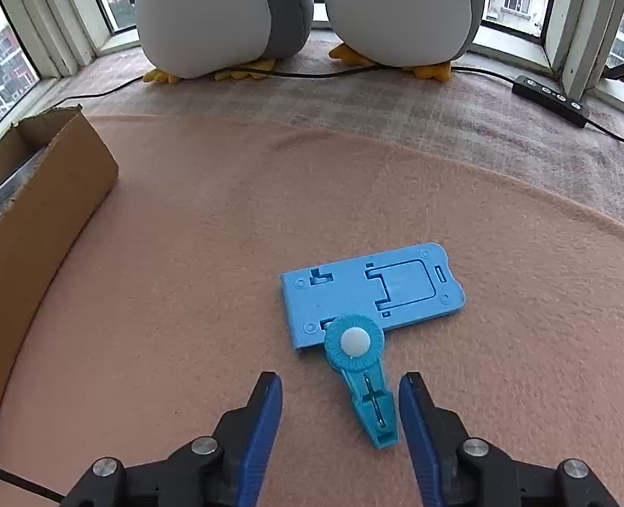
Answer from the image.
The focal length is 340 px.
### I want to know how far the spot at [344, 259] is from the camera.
Close to 6.4 in.

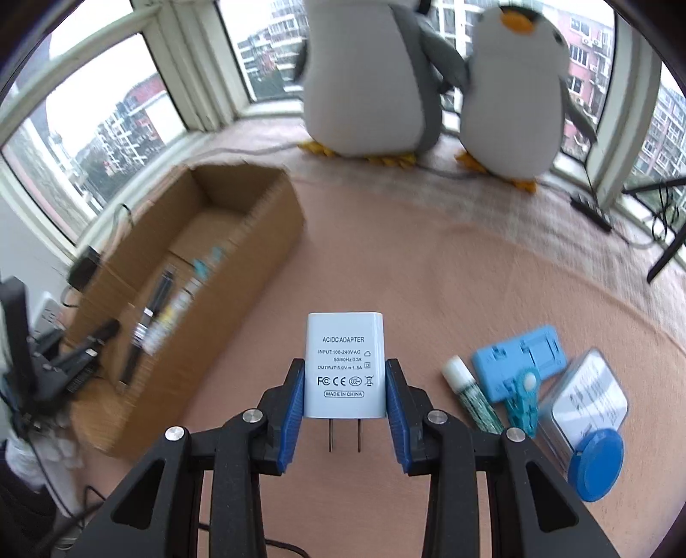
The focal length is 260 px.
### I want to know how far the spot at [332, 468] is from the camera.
Close to 5.7 in.

